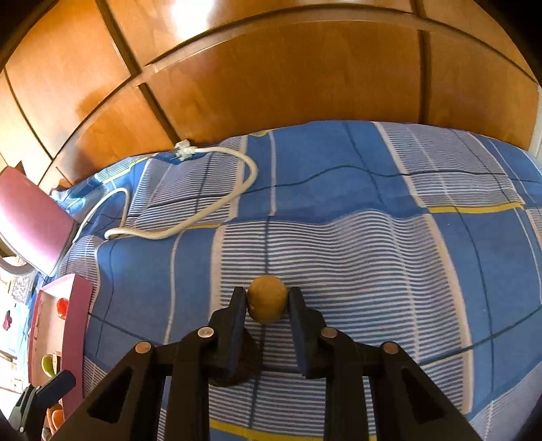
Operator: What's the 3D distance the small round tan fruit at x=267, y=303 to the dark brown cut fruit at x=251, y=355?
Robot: 37 mm
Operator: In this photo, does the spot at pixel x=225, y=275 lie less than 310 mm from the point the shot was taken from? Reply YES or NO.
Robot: YES
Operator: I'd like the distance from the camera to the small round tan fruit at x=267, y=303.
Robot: 111 mm
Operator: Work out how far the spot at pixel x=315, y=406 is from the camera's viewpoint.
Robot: 86 mm
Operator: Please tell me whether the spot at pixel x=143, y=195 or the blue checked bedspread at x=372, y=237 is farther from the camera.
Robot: The spot at pixel x=143, y=195
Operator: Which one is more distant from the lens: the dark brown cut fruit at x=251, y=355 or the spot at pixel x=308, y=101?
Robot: The spot at pixel x=308, y=101
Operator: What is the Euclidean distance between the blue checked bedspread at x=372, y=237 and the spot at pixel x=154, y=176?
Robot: 289 mm
